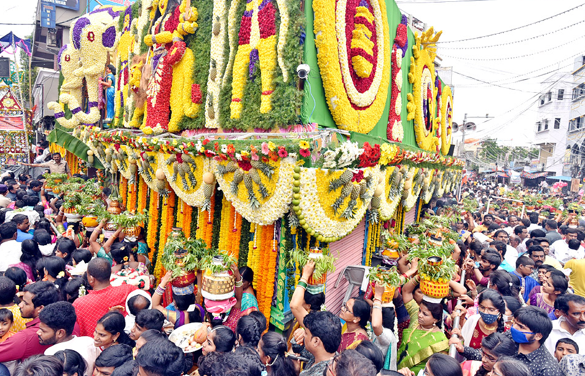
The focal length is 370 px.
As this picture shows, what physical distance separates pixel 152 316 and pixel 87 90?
39.5 feet

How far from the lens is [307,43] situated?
5270mm

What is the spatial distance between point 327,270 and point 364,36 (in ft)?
13.2

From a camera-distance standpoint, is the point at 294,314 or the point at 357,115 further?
the point at 357,115

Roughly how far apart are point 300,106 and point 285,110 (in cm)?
22

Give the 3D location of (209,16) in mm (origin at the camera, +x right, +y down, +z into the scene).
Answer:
(-1542, -3188, 6911)

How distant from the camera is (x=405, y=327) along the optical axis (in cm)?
481

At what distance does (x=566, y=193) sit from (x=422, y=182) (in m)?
28.9

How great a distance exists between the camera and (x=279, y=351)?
10.4 ft

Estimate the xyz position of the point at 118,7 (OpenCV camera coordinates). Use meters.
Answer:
(-6.07, -6.29, 12.91)

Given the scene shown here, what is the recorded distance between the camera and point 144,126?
27.9 feet

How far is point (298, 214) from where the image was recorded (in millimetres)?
4757

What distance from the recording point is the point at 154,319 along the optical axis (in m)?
3.61

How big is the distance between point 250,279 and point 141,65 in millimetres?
6798

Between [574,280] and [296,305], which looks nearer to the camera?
[296,305]

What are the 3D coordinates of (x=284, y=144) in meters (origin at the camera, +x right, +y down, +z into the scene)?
(-0.10, -0.56, 4.78)

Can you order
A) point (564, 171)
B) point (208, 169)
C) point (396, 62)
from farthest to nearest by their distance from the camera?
1. point (564, 171)
2. point (396, 62)
3. point (208, 169)

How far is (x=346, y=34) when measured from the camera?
241 inches

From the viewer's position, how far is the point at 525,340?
3.34 m

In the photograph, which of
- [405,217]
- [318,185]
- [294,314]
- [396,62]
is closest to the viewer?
[294,314]

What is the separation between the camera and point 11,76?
1523cm

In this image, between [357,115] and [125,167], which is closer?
[357,115]

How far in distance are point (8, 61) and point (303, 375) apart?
18021 mm
